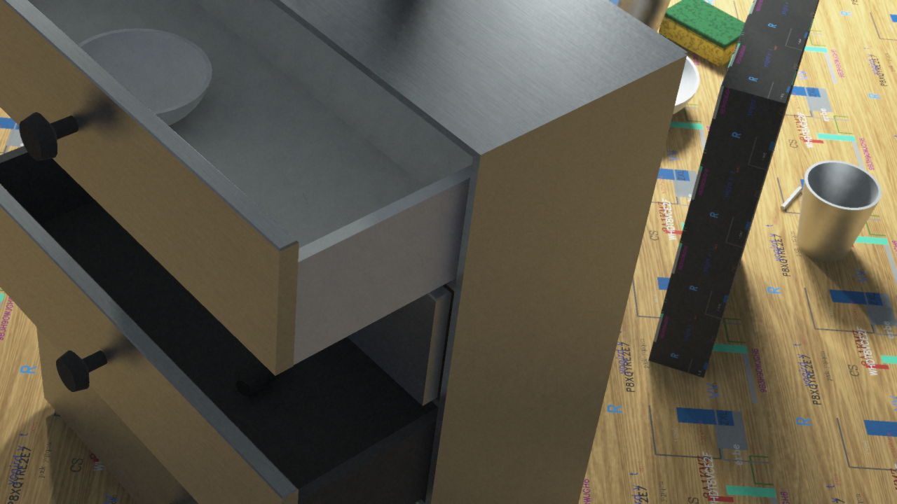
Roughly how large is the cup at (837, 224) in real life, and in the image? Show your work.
True size ≈ 9.9 cm
Edges: (832, 261), (846, 162)
Size in the image = √((846 − 832)² + (261 − 162)²) = 100 px
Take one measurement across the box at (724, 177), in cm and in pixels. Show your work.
True size ≈ 5.3 cm
Edges: (699, 170), (762, 189)
Size in the image = √((762 − 699)² + (189 − 170)²) = 66 px
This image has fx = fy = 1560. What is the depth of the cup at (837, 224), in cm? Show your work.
Depth = focal length × true size / size in the image = 1560 × 9.9 / 100 = 154.4 cm
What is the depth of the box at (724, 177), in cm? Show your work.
Depth = focal length × true size / size in the image = 1560 × 5.3 / 66 = 125.3 cm
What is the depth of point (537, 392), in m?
1.030
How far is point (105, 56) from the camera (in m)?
0.986
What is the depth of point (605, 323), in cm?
104.2
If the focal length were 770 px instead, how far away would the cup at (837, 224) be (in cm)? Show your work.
Depth = focal length × true size / size in the image = 770 × 9.9 / 100 = 76.2 cm
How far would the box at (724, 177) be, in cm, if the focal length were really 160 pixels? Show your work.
Depth = focal length × true size / size in the image = 160 × 5.3 / 66 = 12.8 cm
